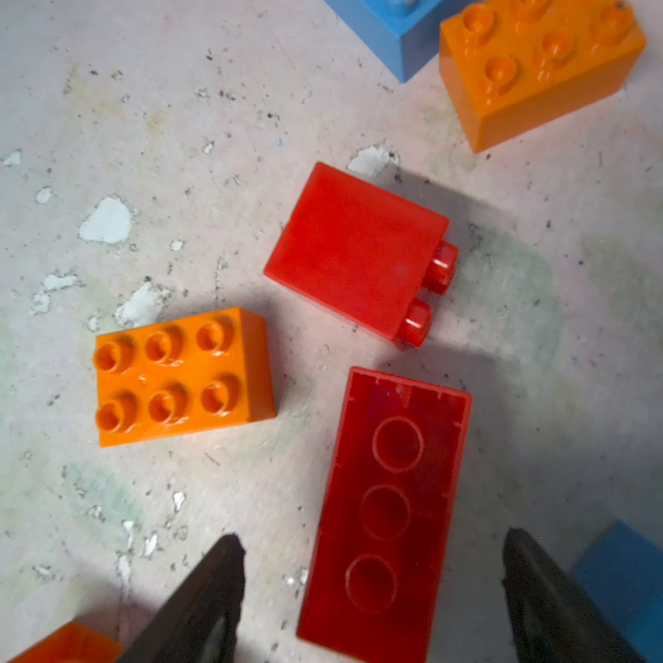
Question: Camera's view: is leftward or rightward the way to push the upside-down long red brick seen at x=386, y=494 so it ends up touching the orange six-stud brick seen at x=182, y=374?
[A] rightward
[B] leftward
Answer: [B]

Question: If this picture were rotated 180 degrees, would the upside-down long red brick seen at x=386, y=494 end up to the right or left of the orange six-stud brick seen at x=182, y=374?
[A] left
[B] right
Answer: [A]

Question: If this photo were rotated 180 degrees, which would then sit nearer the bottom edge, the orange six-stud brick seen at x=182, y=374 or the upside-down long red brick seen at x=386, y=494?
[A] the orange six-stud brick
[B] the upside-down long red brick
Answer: [A]

